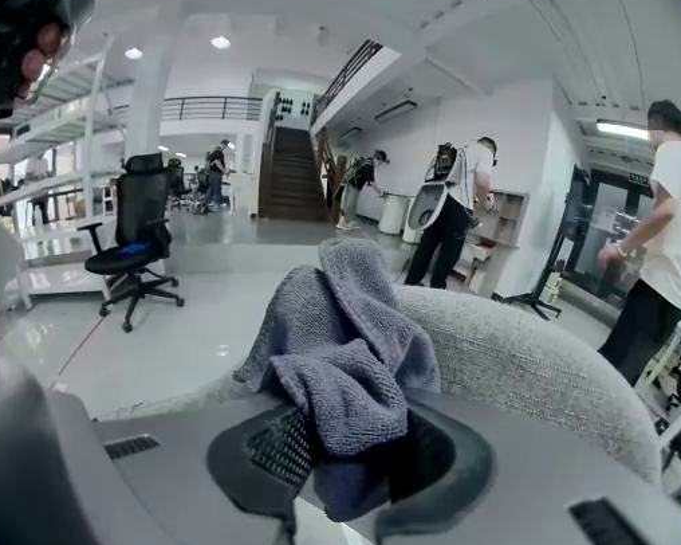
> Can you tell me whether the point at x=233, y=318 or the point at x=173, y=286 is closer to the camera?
the point at x=233, y=318
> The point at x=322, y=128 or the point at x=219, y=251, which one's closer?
the point at x=219, y=251
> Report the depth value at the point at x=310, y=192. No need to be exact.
4.4 m
